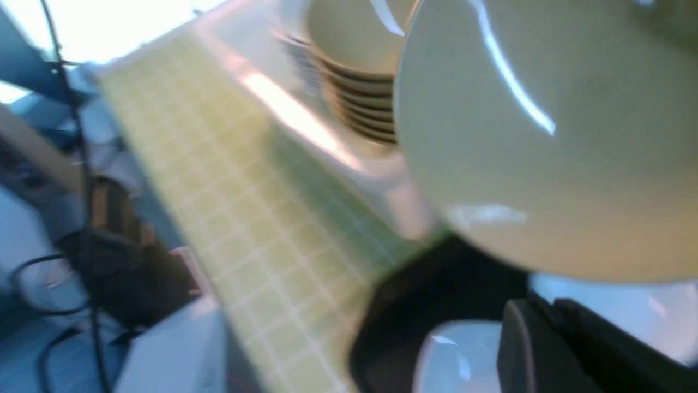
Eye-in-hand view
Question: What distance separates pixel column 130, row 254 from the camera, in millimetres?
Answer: 473 mm or so.

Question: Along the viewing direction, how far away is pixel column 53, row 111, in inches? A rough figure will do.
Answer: Pixel column 53, row 111 sits about 49 in away.

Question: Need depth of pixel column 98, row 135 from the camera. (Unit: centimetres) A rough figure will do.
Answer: Its depth is about 116 cm.

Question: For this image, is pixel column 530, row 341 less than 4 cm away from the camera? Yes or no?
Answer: no

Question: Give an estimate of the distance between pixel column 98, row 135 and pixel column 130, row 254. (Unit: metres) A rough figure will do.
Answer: My estimate is 0.81 m.

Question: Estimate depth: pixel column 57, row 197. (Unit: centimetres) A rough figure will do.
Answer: 42 cm.

